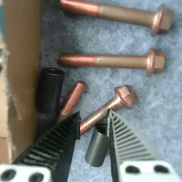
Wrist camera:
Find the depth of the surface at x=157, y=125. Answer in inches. 5.7 in.
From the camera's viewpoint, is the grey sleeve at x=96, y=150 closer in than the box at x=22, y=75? No.
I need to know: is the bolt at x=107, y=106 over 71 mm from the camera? Yes.
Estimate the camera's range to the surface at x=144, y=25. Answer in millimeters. 115 mm.
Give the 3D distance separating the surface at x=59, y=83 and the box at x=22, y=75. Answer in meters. 0.031 m.
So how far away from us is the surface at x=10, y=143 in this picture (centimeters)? 10.6 cm.
